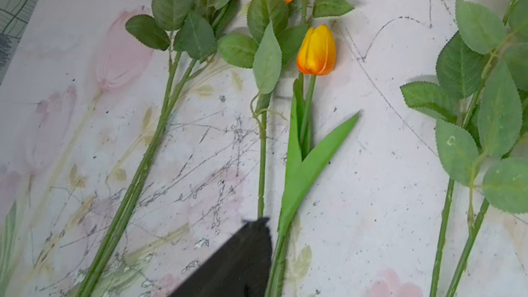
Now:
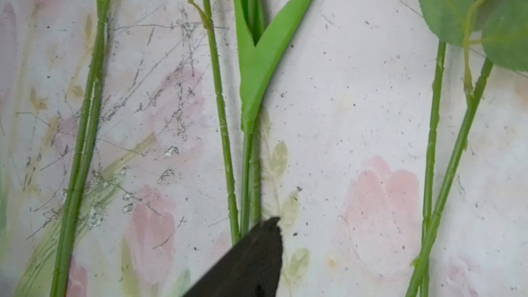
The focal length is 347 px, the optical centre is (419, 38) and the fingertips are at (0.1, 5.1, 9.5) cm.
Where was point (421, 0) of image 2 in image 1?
[438, 144]
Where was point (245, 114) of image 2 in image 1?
[282, 218]
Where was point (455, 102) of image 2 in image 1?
[458, 228]
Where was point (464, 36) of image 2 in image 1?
[470, 180]
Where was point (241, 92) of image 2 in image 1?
[282, 197]
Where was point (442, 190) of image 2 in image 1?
out of view
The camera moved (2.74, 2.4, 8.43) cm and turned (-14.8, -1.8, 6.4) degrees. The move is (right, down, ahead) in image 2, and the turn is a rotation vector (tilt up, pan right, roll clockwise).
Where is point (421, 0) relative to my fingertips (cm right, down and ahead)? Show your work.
In image 1: (438, 144)
Lens distortion: small, but non-square pixels can throw off triangulation
Estimated depth ~ 20.2 cm
Right of the camera = (x - centre x) * depth / focal length = (421 - 419) * 20.2 / 347 = 0.1 cm
Down from the camera = (y - centre y) * depth / focal length = (0 - 38) * 20.2 / 347 = -2.2 cm
Offset = (right, down, depth) - fingertips = (0.1, -2.2, 20.2) - (0.1, 5.1, 9.5) = (0.0, -7.3, 10.7) cm
If I closed now, would that point be between the fingertips? no
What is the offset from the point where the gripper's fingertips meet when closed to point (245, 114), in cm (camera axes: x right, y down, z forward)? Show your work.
In image 1: (282, 218)
Lens distortion: small
Without the rotation = (282, 218) rotated by (14.8, 1.8, -6.4) degrees = (321, 126)
Parallax in x = 321 - 245 = 76 px
Pixels from centre = 321 - 419 = -98 px
Depth = (focal length * move right - pixels from centre * move ahead) / parallax = (347 * 2.74 - (-98) * 8.43) / 76 = (950.78 - (-826.14)) / 76 = 1776.92 / 76 = 23.4 cm
Right of the camera ~ -11.8 cm
Down from the camera ~ 4.8 cm
Offset = (right, down, depth) - fingertips = (-11.8, 4.8, 23.4) - (0.1, 5.1, 9.5) = (-11.9, -0.3, 13.9) cm
If I closed now, would that point be between the fingertips? no
